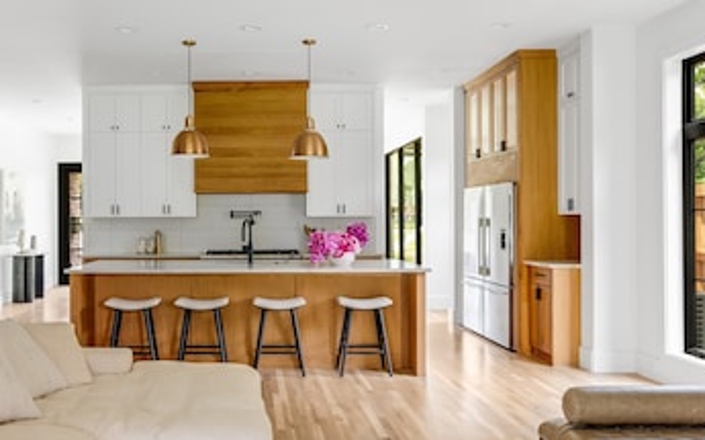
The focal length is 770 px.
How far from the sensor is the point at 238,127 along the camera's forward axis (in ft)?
27.4

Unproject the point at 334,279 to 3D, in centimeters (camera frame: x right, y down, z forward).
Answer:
(-17, 50, 649)

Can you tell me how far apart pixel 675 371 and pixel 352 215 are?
12.5 ft

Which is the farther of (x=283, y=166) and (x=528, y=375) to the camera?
(x=283, y=166)

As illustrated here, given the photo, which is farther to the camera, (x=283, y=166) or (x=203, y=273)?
(x=283, y=166)

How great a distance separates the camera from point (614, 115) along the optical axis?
21.7 ft

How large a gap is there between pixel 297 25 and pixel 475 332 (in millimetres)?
4082

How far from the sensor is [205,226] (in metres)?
8.80

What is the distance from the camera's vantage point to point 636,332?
6.54m

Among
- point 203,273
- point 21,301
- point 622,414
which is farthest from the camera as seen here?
point 21,301

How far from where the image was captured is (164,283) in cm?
633

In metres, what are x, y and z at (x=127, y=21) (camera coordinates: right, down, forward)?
(-1.74, -1.53, 5.83)

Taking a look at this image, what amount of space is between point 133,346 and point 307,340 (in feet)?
4.79

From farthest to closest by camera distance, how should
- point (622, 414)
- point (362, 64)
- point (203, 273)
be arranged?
1. point (362, 64)
2. point (203, 273)
3. point (622, 414)

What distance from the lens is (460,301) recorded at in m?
9.25

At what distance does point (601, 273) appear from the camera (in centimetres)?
655

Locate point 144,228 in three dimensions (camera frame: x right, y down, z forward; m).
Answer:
(-2.43, 0.09, 8.76)

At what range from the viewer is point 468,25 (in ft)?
20.9

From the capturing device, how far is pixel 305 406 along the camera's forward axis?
16.7ft

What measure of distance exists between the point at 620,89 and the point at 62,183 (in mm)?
9922

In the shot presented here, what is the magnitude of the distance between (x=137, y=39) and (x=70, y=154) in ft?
25.3

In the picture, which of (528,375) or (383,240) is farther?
(383,240)

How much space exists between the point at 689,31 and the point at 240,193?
4.56 m
